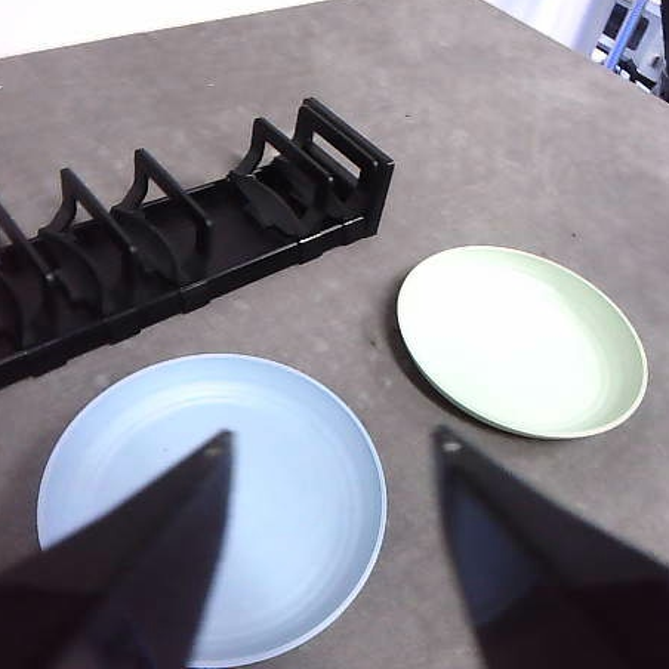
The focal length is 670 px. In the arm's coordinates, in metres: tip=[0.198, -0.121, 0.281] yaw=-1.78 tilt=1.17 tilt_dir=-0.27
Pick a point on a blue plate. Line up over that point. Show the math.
Blue plate: pixel (271, 498)
Spot straight below the gripper: below the image
Error right in the image ≈ -0.002 m
Error up in the image ≈ 0.146 m
Image right, in the arm's axes = (cos(yaw), sin(yaw)) = (cos(-1.78), sin(-1.78)) = (-0.208, -0.978)
Image up, in the arm's axes = (-sin(yaw), cos(yaw)) = (0.978, -0.208)
Move = error right * image right + error up * image up = -0.002 * (-0.208, -0.978) + 0.146 * (0.978, -0.208) = (0.143, -0.028) m
Target = tip + move = (0.198, -0.121) + (0.143, -0.028) = (0.341, -0.149) m
Distance to move = sqrt(0.143^2 + (-0.028)^2) = 0.146 m
Lined up to begin with (within 0.02 m)? 0.146 >= 0.02, so no
